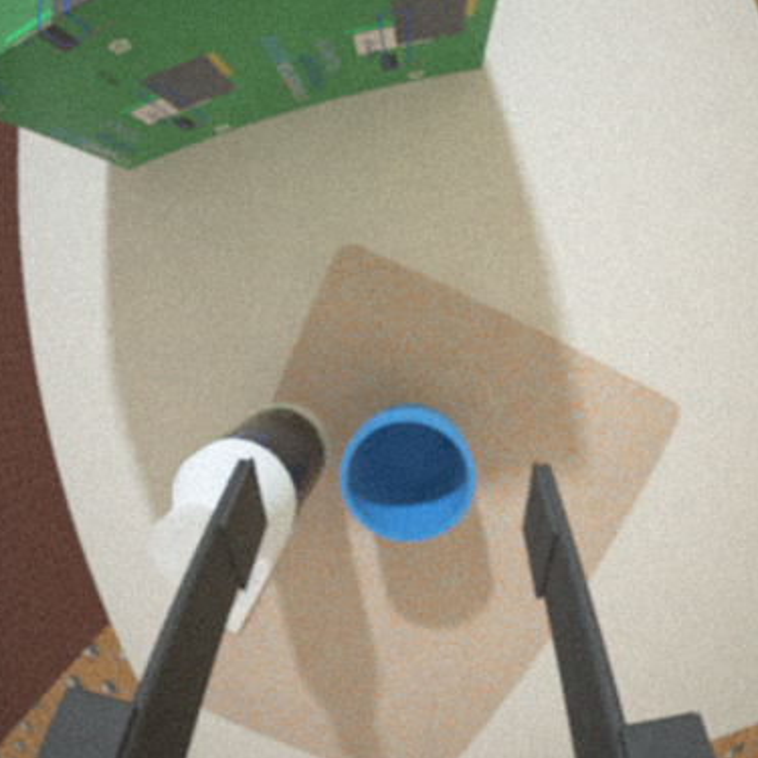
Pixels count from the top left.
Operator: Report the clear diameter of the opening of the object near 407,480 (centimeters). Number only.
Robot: 6.0
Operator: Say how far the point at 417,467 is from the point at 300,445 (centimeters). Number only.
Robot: 8.2
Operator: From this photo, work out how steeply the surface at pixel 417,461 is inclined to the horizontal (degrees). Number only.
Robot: 0
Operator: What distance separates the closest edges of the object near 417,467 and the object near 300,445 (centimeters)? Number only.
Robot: 1.5
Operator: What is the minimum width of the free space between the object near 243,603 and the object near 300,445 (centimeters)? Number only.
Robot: 2.3
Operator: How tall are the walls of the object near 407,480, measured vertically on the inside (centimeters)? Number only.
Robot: 5.7
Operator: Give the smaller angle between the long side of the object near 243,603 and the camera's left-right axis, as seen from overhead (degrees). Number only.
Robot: 60
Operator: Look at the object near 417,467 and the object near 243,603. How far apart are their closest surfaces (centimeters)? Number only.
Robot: 6.4
